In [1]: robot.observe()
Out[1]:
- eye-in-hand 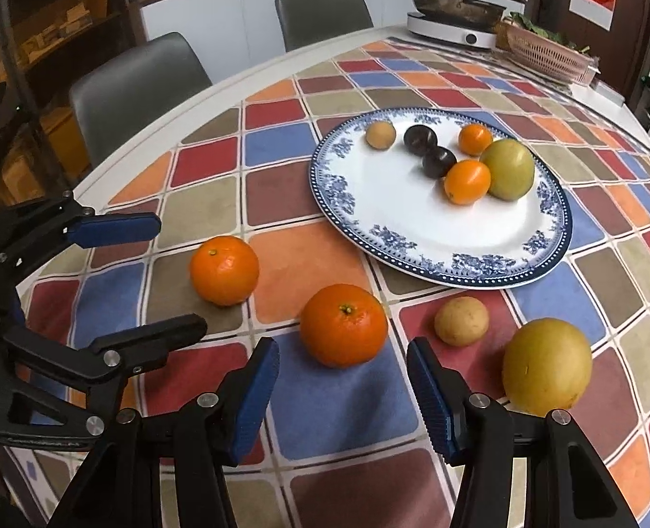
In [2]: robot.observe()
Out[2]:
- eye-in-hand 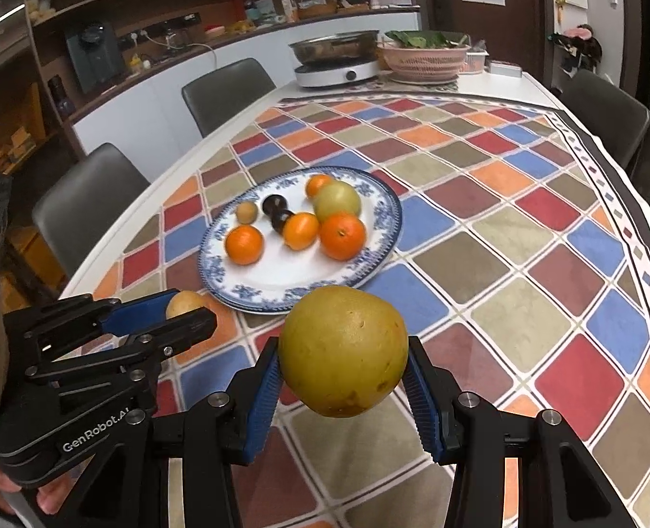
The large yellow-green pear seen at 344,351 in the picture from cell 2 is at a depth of 92 mm.
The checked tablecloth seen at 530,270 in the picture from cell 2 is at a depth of 215 mm.
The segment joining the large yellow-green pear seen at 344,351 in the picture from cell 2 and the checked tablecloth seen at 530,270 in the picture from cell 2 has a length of 215 mm.
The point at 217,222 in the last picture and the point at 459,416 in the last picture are 325 mm apart.
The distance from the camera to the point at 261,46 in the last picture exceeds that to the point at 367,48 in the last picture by 732 mm.
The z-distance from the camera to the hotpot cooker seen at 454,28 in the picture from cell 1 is 471 mm.
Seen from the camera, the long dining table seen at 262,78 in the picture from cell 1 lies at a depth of 389 mm.
